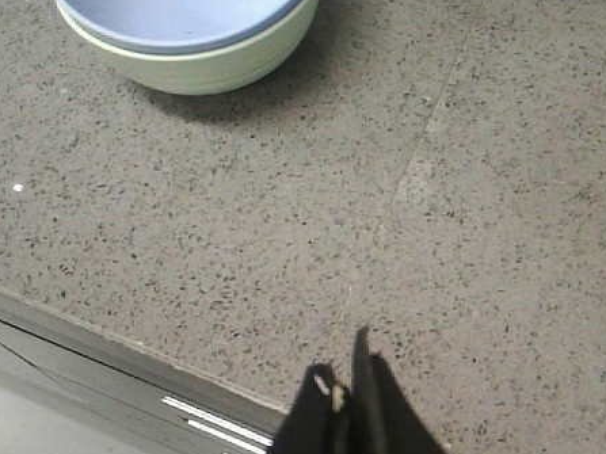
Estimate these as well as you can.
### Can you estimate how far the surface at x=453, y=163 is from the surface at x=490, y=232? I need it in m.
about 0.041m

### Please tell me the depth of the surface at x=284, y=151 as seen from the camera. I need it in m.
about 0.338m

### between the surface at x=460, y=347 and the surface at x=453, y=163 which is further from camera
the surface at x=453, y=163

